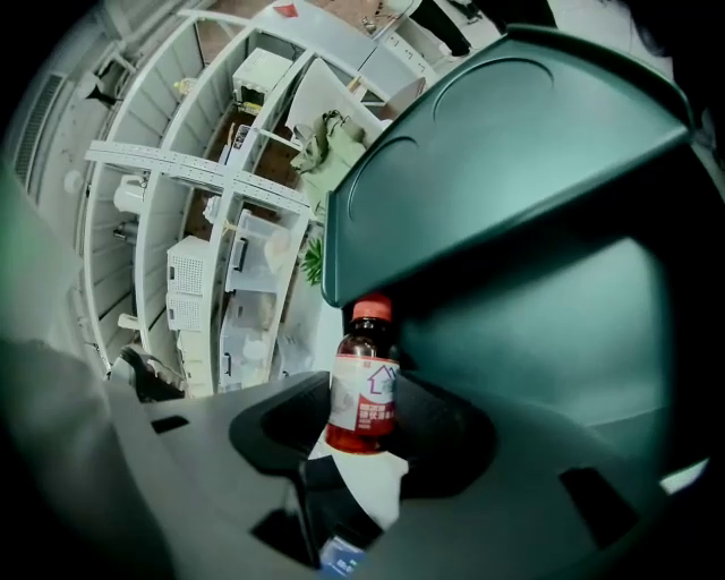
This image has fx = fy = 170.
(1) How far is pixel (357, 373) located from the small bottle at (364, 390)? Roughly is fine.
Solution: 1cm
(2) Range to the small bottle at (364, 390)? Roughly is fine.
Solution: 9cm
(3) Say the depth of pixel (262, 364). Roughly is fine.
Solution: 99cm
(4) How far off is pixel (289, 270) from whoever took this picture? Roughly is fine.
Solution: 95cm
